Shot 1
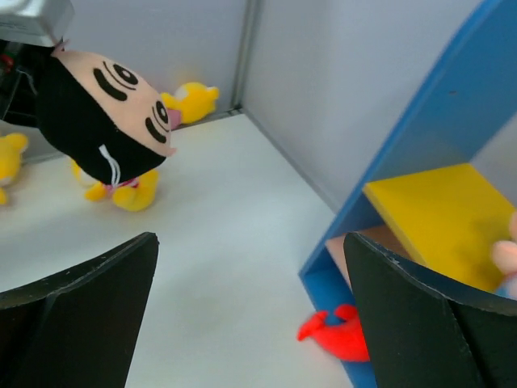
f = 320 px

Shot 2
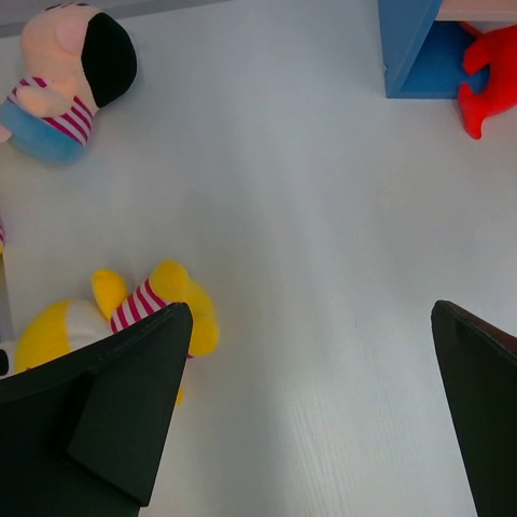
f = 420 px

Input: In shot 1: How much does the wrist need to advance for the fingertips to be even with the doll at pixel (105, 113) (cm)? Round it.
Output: approx. 12 centimetres
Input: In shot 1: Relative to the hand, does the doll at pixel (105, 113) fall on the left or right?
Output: left
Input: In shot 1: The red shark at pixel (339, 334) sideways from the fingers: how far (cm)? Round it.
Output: right: 13 centimetres
